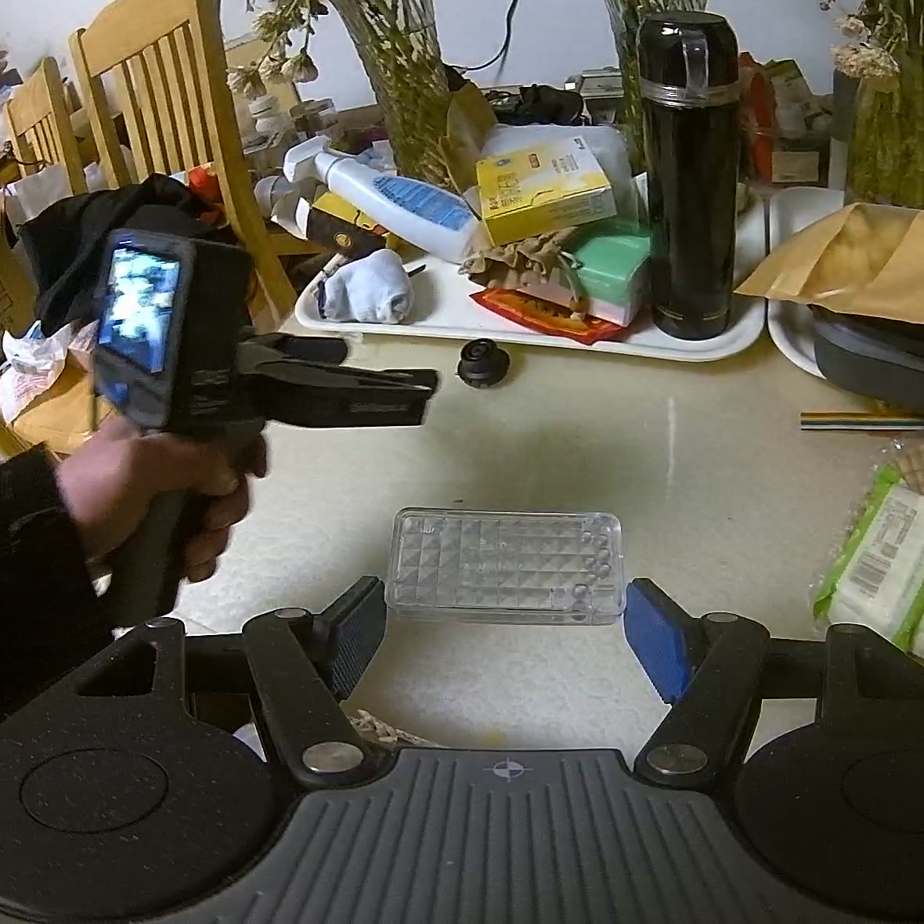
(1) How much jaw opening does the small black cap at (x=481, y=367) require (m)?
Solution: 0.036 metres or so.
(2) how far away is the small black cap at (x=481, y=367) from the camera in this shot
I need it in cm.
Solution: It's roughly 43.7 centimetres from the lens.
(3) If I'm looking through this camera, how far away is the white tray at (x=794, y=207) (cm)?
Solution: Estimated at 51.4 centimetres.
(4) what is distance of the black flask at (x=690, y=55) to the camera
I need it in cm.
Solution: About 25.8 centimetres.
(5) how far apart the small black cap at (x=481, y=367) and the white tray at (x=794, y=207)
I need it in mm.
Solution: Estimated: 373 millimetres.
